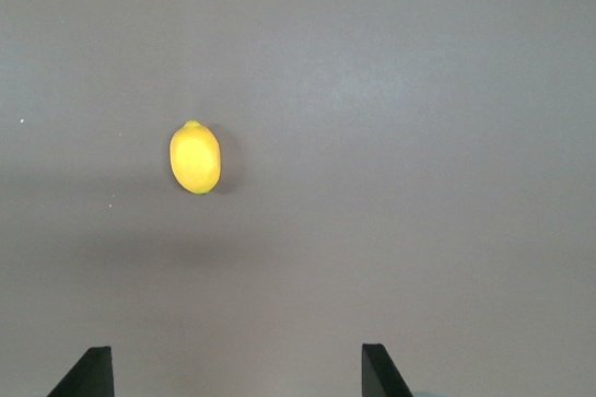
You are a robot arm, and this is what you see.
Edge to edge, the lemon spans 5.8 cm.
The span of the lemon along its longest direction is 8.9 cm.
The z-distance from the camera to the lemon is 50.4 cm.
